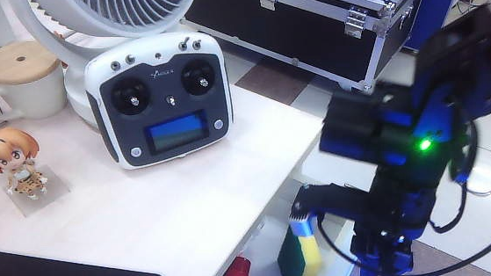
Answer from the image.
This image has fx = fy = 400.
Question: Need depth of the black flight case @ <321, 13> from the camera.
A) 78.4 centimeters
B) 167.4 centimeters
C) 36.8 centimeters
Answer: B) 167.4 centimeters

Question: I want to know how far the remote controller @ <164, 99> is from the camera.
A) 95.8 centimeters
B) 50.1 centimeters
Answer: B) 50.1 centimeters

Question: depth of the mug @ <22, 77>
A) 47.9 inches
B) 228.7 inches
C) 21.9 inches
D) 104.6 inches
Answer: C) 21.9 inches

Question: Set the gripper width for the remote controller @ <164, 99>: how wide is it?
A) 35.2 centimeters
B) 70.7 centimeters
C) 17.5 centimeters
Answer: C) 17.5 centimeters

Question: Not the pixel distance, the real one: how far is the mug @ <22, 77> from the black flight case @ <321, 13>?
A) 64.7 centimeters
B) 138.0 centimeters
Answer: B) 138.0 centimeters

